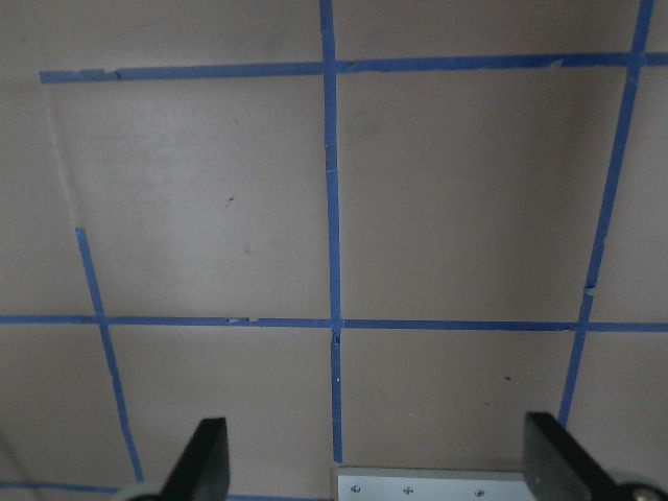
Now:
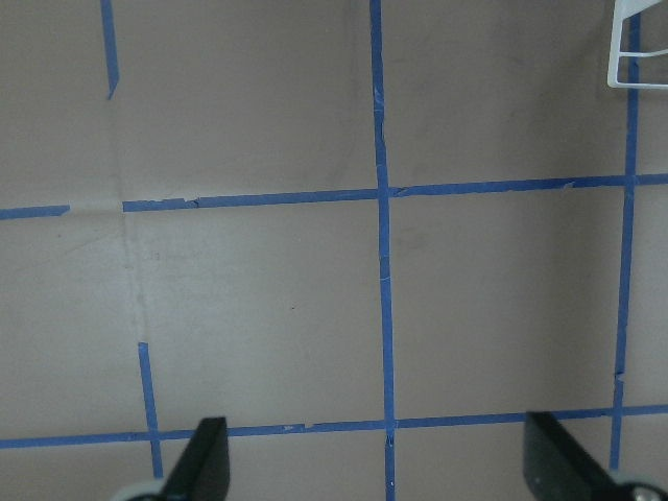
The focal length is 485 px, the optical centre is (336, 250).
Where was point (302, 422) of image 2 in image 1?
[246, 316]
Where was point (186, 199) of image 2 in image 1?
[106, 70]
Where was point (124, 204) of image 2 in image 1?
[41, 74]
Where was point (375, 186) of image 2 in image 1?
[319, 58]
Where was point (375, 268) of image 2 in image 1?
[320, 158]
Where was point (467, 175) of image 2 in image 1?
[430, 48]
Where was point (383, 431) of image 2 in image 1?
[329, 330]
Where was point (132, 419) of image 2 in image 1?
[78, 303]
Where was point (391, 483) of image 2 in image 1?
[338, 379]
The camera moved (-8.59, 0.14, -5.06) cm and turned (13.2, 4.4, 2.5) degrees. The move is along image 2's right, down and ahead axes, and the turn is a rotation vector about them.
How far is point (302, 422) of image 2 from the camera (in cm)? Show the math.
Same point in image 1: (246, 316)
Lens distortion: small
Without the rotation = (246, 316) rotated by (-13.2, -4.4, -2.5) degrees = (206, 443)
Parallax in x = 206 − 302 = -96 px
Pixels from centre = 206 − 336 = -130 px
Depth = (focal length × move right − pixels from centre × move ahead) / parallax = (485 × (-8.59) − (-130) × (-5.06)) / (-96) = (-4166.15 − 657.8) / (-96) = -4823.95 / (-96) = 50.2 cm
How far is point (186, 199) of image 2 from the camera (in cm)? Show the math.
Same point in image 1: (106, 70)
Lens distortion: small
Without the rotation = (106, 70) rotated by (-13.2, -4.4, -2.5) degrees = (67, 195)
Parallax in x = 67 − 186 = -119 px
Pixels from centre = 67 − 336 = -269 px
Depth = (focal length × move right − pixels from centre × move ahead) / parallax = (485 × (-8.59) − (-269) × (-5.06)) / (-119) = (-4166.15 − 1361.14) / (-119) = -5527.29 / (-119) = 46.4 cm
